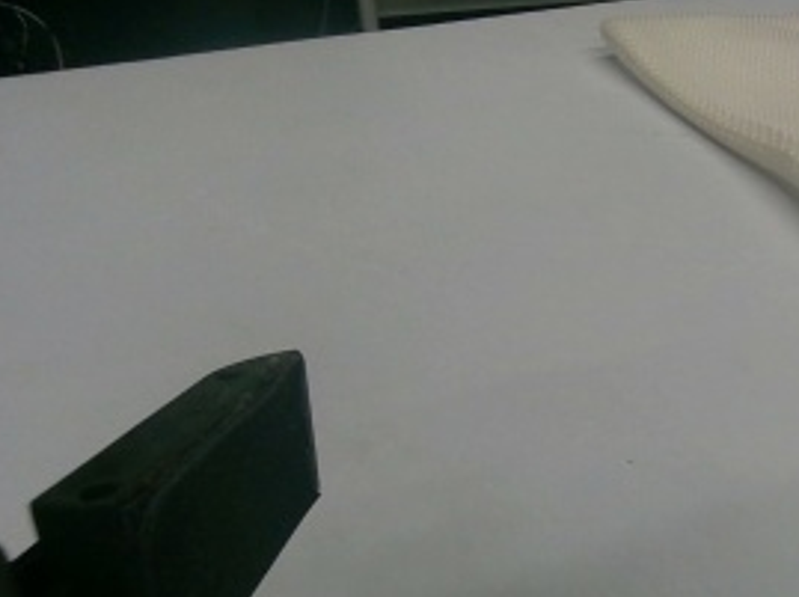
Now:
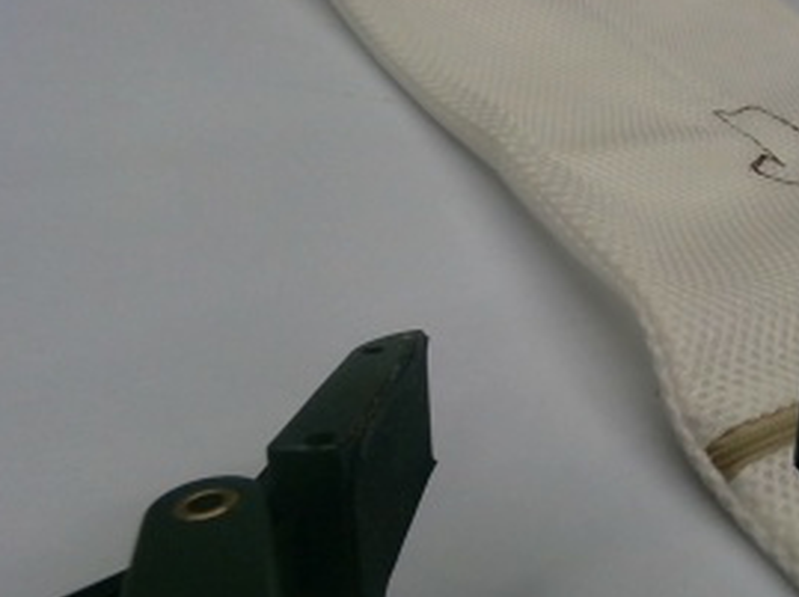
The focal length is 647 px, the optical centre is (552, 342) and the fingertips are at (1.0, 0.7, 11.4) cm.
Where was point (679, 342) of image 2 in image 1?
out of view
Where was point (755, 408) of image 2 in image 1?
out of view
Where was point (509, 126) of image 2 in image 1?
[794, 142]
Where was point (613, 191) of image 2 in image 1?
out of view
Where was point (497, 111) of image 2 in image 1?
[780, 133]
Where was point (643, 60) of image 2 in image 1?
out of view
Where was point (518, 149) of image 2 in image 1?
out of view
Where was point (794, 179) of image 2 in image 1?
out of view
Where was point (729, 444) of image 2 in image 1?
out of view
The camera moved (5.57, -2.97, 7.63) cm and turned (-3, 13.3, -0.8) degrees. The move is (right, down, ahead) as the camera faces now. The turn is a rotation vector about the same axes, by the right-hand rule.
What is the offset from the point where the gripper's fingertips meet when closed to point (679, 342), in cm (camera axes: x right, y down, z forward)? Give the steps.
Same point in image 1: out of view, so can't triangulate
Depth by eye: about 19.6 cm
Right of the camera = (x - centre x) * depth / focal length = (679 - 552) * 19.6 / 647 = 3.8 cm
Down from the camera = (y - centre y) * depth / focal length = (342 - 342) * 19.6 / 647 = 0.0 cm
From the fingertips = (right, down, depth) - fingertips = (3.8, 0.0, 19.6) - (1.0, 0.7, 11.4) = (2.8, -0.7, 8.2) cm
Between the fingers? no
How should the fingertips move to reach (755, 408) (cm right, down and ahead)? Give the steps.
Same point in image 1: out of view, so can't triangulate
Depth by eye: about 18.3 cm
Right of the camera = (x - centre x) * depth / focal length = (755 - 552) * 18.3 / 647 = 5.7 cm
Down from the camera = (y - centre y) * depth / focal length = (408 - 342) * 18.3 / 647 = 1.9 cm
From the fingertips = (right, down, depth) - fingertips = (5.7, 1.9, 18.3) - (1.0, 0.7, 11.4) = (4.7, 1.2, 6.9) cm
Between the fingers? no
